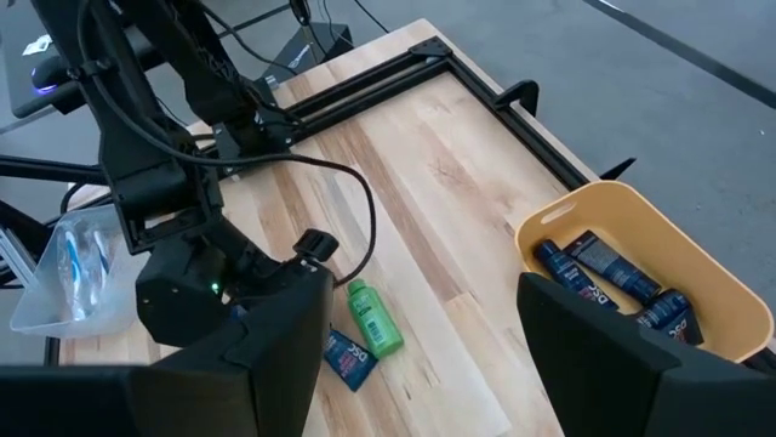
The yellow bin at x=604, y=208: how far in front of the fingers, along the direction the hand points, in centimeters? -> Around 33.8 cm to go.
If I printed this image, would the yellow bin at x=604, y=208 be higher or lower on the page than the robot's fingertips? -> The yellow bin at x=604, y=208 is higher in the image.
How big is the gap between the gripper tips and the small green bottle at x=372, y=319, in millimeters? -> I estimate 364 mm.
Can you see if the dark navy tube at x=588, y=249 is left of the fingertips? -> No.
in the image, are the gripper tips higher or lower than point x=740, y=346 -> In the image, the gripper tips appear higher than point x=740, y=346.
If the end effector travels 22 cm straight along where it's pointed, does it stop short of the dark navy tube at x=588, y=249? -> Yes.
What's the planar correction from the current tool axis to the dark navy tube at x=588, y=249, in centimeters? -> Shift 22.5 cm right and 14.0 cm down.
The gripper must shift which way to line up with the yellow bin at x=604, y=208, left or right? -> Right.
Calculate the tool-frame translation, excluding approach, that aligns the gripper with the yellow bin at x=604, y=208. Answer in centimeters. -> You'd move 24.0 cm right and 9.2 cm down.
